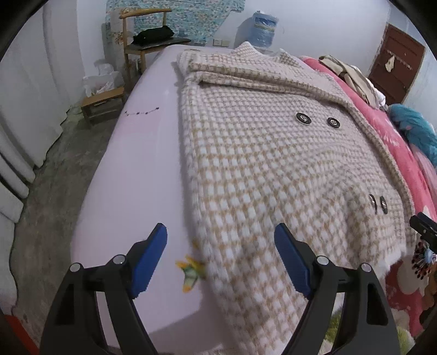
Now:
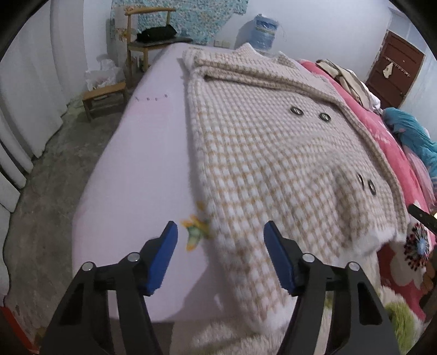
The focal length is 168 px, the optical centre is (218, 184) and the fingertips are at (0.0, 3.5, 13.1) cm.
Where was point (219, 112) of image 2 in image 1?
[215, 126]
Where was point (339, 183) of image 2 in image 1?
[351, 208]
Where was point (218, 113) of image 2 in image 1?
[214, 128]
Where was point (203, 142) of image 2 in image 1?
[197, 168]
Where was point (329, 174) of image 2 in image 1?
[341, 198]
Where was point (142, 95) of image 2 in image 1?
[134, 106]
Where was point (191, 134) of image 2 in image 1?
[184, 157]
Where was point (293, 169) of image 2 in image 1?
[301, 197]
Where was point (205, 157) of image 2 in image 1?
[199, 188]
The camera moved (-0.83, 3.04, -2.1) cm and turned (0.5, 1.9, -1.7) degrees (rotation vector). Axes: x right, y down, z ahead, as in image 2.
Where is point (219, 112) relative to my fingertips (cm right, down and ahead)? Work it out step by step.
Match in image 1: (215, 126)
Lens distortion: too large to triangulate
Estimated depth ≈ 20.5 cm
Right of the camera ≈ 0.1 cm
Down from the camera ≈ -9.3 cm
From the fingertips = (right, down, depth) − fingertips = (0.1, -9.3, 20.5) − (0.0, 3.5, 13.1) = (0.1, -12.8, 7.4) cm
Between the fingers? no
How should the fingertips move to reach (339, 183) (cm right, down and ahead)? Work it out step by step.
Match in image 1: (351, 208)
Lens distortion: too large to triangulate
Estimated depth ≈ 16.5 cm
Right of the camera ≈ 14.6 cm
Down from the camera ≈ -0.1 cm
From the fingertips = (right, down, depth) − fingertips = (14.6, -0.1, 16.5) − (0.0, 3.5, 13.1) = (14.6, -3.6, 3.4) cm
Between the fingers? no
